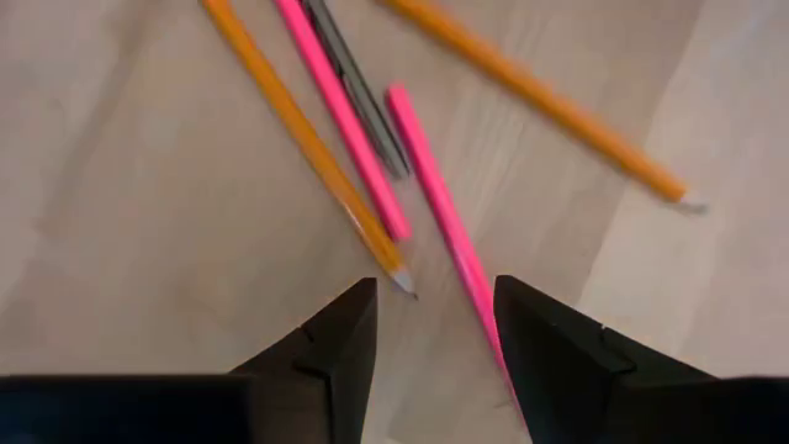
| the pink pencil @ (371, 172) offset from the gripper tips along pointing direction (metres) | 0.05 |
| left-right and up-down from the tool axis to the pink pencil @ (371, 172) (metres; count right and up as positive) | (-0.02, 0.02) |
